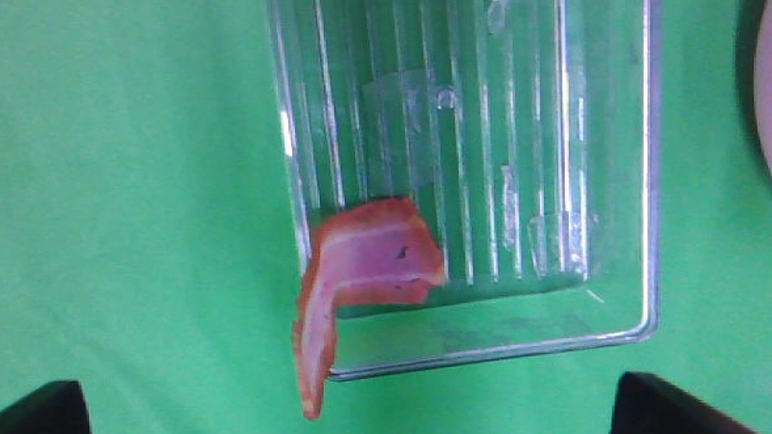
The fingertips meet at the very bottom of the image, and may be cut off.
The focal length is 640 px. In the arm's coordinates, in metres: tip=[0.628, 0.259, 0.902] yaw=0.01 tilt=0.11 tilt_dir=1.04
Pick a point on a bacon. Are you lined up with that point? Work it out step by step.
Bacon: at (376, 255)
Where the gripper would land: (323, 230)
Error right in the image ≈ 0.024 m
Error up in the image ≈ -0.014 m
Image right, in the arm's axes = (cos(yaw), sin(yaw)) = (cos(0.01), sin(0.01)) = (1.000, 0.010)
Image up, in the arm's axes = (-sin(yaw), cos(yaw)) = (-0.010, 1.000)
Move = error right × image right + error up × image up = 0.024 × (1.000, 0.010) + (-0.014) × (-0.010, 1.000) = (0.024, -0.014) m
Target = tip + move = (0.628, 0.259) + (0.024, -0.014) = (0.652, 0.245) m
Length of the move = √(0.024² + (-0.014)²) = 0.028 m
Lined up (within 0.02 m)? 0.028 ≥ 0.02, so no
